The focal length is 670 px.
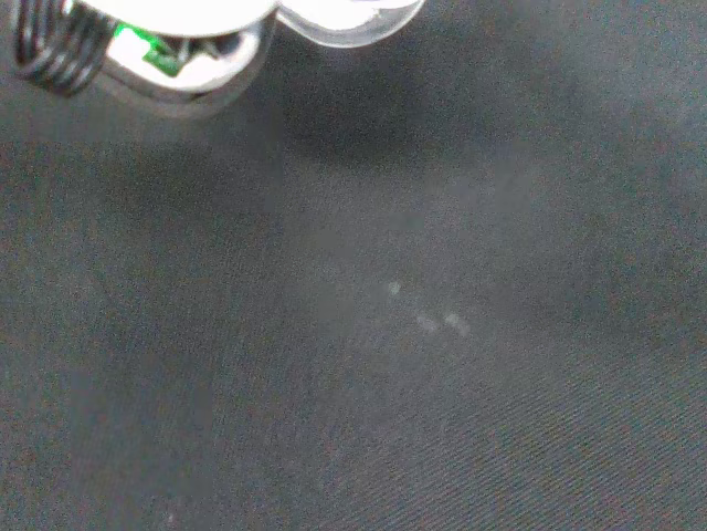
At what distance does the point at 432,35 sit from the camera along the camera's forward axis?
18.7 cm

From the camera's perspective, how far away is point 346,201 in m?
0.160

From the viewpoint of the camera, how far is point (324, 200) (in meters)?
0.159
